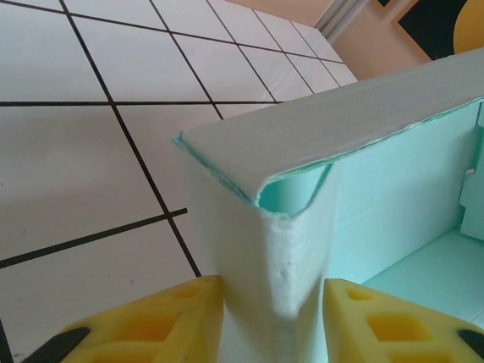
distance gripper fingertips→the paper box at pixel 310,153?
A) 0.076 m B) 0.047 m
B)
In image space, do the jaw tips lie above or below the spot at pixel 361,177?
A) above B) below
B)
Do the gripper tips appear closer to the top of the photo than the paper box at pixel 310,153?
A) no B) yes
A)
